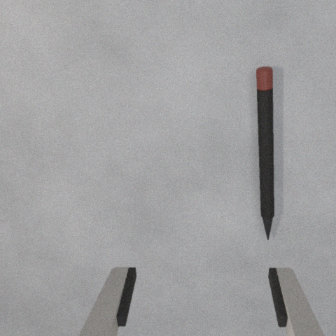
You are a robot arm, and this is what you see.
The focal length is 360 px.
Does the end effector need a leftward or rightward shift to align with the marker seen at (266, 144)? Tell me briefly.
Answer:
The marker seen at (266, 144) lies to the gripper's right.
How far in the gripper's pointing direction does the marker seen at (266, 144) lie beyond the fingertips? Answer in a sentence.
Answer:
The remaining forward travel before the fingers are even with the marker seen at (266, 144) is 0.154 metres.
